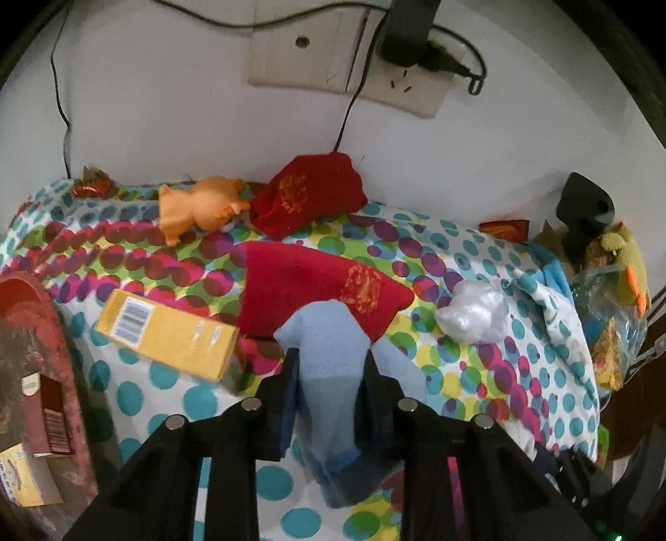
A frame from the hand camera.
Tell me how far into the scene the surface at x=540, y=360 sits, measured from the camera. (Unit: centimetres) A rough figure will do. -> 20 cm
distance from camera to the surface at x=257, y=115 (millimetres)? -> 192 mm
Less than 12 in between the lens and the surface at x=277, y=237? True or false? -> True
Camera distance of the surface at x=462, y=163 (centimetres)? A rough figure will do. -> 22 cm
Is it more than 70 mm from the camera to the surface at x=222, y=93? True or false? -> True
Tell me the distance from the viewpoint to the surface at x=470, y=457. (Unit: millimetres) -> 57 mm
